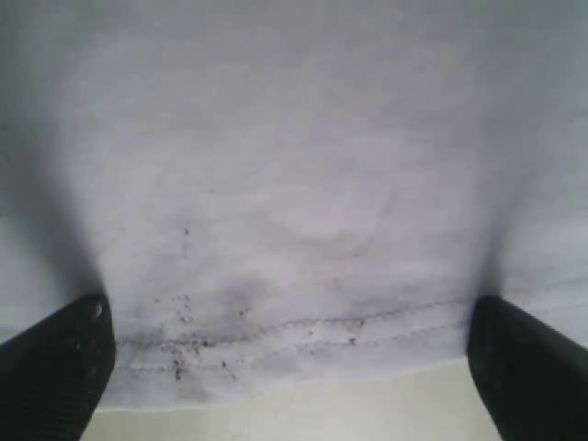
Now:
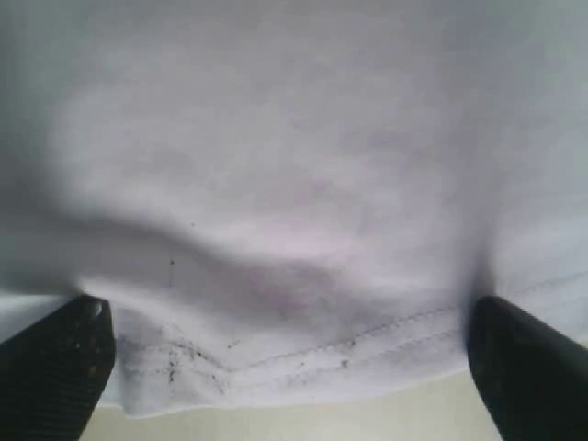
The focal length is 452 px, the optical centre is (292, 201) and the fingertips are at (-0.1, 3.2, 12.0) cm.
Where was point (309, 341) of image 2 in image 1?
[319, 313]
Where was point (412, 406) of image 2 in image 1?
[416, 389]
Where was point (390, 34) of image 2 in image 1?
out of view
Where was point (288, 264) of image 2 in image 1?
[304, 240]
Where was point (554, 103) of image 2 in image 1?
out of view
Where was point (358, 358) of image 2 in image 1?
[367, 338]
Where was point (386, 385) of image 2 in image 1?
[394, 367]
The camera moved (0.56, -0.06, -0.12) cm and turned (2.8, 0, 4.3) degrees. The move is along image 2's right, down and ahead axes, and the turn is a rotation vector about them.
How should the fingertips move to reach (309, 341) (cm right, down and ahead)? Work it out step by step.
In image 1: (319, 313)
Lens distortion: small
With the camera's turn undone = (319, 313) rotated by (-2.8, 0, -4.3) degrees = (329, 334)
Parallax in x = 329 - 309 = 20 px
Pixels from centre = 329 - 292 = 37 px
Depth = (focal length × move right - pixels from centre × move ahead) / parallax = (452 × 0.56 - 37 × (-0.12)) / 20 = (253.12 - (-4.44)) / 20 = 257.56 / 20 = 12.9 cm
Right of the camera = (x - centre x) × depth / focal length = (309 - 292) × 12.9 / 452 = 0.5 cm
Down from the camera = (y - centre y) × depth / focal length = (341 - 201) × 12.9 / 452 = 4.0 cm
Offset = (right, down, depth) - fingertips = (0.5, 4.0, 12.9) - (-0.1, 3.2, 12.0) = (0.6, 0.8, 0.9) cm
Would closing now pinch that exact spot? yes
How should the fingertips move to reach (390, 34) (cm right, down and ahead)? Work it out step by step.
In image 1: out of view, so can't triangulate
Depth by eye ≈ 10.4 cm
Right of the camera = (x - centre x) × depth / focal length = (390 - 292) × 10.4 / 452 = 2.3 cm
Down from the camera = (y - centre y) × depth / focal length = (34 - 201) × 10.4 / 452 = -3.8 cm
Offset = (right, down, depth) - fingertips = (2.3, -3.8, 10.4) - (-0.1, 3.2, 12.0) = (2.4, -7.0, -1.6) cm
Would closing now pinch that exact spot? no
